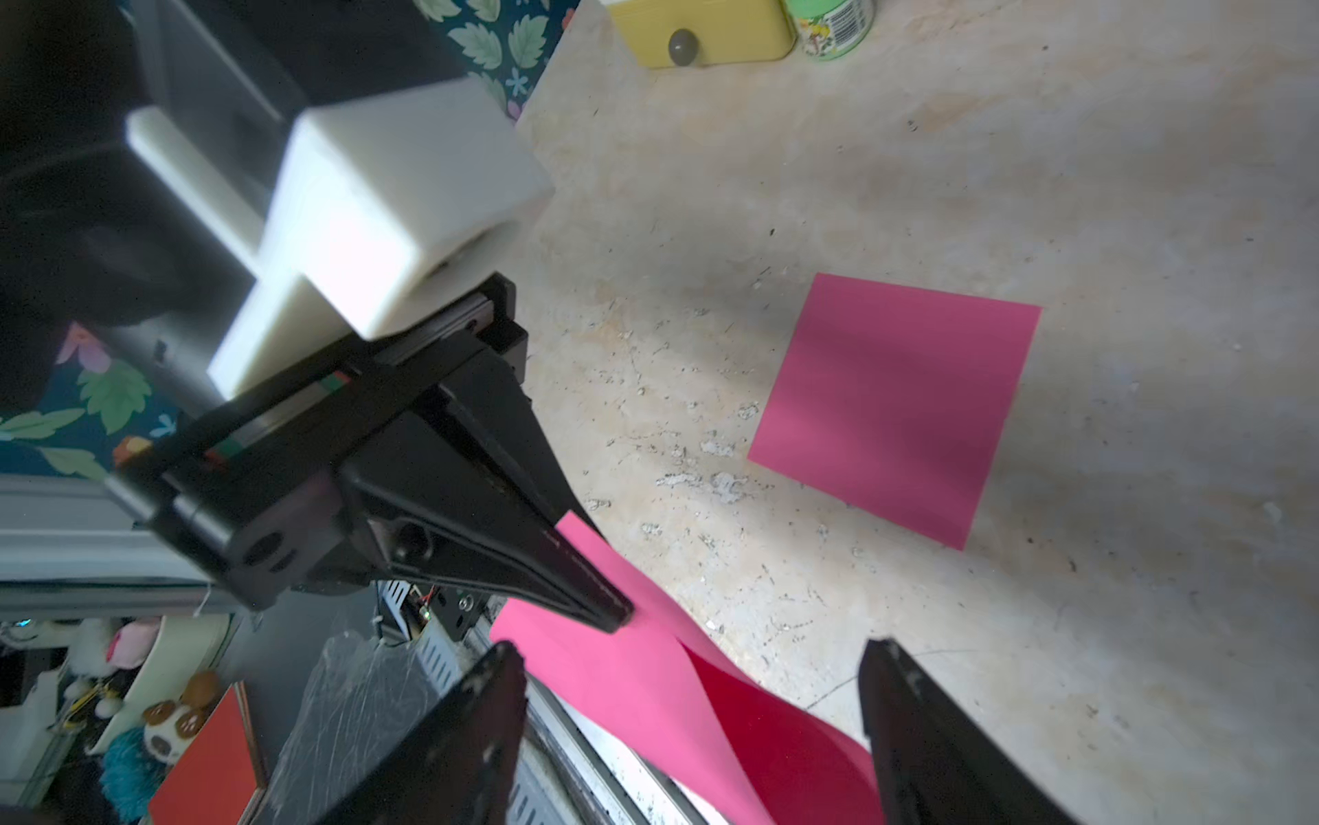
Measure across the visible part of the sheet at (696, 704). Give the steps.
Actual span: about 3.5 cm
Edges: (650, 763), (731, 661)
Span in the image = sqrt((731 - 650)^2 + (763 - 661)^2) = 130 px
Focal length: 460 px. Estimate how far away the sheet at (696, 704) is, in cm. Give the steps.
Depth = focal length * actual span / span in the image = 460 * 3.5 / 130 = 12.4 cm
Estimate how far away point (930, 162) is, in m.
0.337
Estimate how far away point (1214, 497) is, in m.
0.218
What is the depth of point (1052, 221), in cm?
28.6
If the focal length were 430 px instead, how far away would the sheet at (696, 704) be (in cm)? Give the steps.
Depth = focal length * actual span / span in the image = 430 * 3.5 / 130 = 11.6 cm
